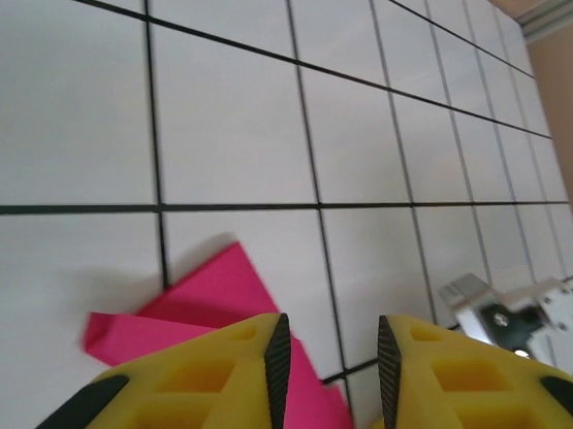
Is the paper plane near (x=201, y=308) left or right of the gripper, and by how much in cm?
The left/right displacement of the paper plane near (x=201, y=308) relative to the tool tip is 6.1 centimeters to the left.
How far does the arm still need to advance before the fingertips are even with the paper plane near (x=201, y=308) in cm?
Counting only the direction the gripper points, the paper plane near (x=201, y=308) is ahead of the jaw tips by 7.4 centimeters.
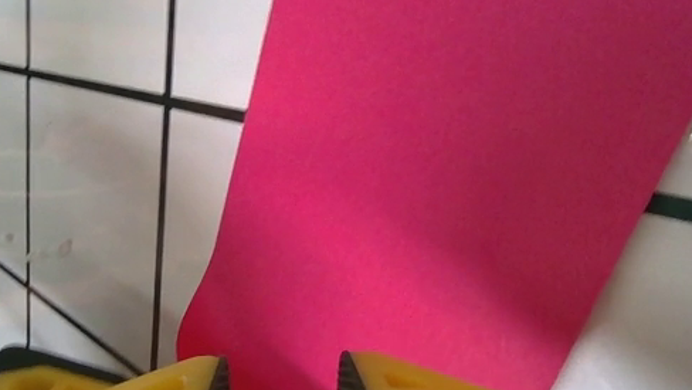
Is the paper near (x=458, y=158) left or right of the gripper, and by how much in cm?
The left/right displacement of the paper relative to the tool tip is 3.5 centimeters to the right.
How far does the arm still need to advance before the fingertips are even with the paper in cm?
Counting only the direction the gripper points, the paper is ahead of the jaw tips by 3.6 centimeters.
